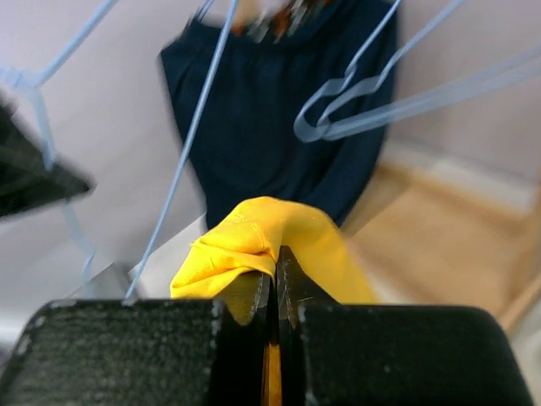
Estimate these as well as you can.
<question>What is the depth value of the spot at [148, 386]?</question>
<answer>3.0 cm</answer>
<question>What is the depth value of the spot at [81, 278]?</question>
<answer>87.9 cm</answer>
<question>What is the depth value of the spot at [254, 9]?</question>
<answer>62.8 cm</answer>
